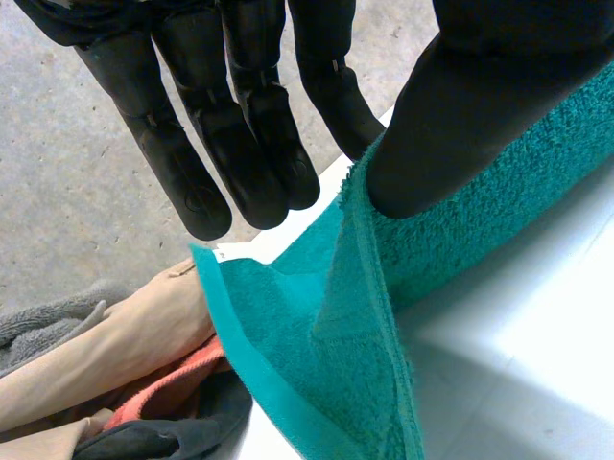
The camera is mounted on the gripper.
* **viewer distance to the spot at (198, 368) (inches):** 9.9
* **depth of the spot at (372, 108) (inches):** 29.8
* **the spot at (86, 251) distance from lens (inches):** 22.5
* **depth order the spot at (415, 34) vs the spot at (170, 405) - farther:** spot at (415, 34)
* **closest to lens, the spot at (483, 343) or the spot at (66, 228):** spot at (483, 343)
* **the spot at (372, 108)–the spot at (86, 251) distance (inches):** 22.7
